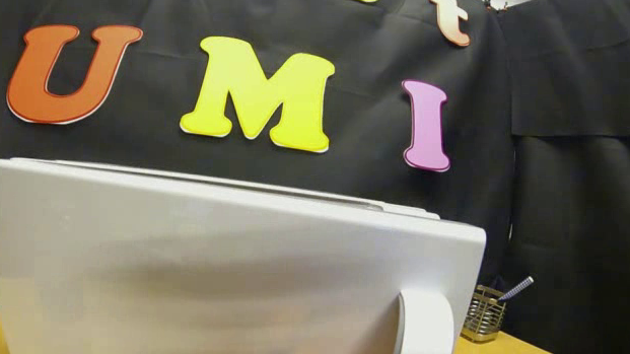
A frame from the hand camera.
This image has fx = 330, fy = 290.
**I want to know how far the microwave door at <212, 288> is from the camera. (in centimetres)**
12.8 cm

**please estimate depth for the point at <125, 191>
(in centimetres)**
12.9 cm

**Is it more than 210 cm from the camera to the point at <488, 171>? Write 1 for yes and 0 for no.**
0

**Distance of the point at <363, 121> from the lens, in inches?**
30.6 in

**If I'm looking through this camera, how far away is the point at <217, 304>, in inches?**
5.0 in

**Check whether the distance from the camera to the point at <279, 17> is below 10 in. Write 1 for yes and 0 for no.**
0

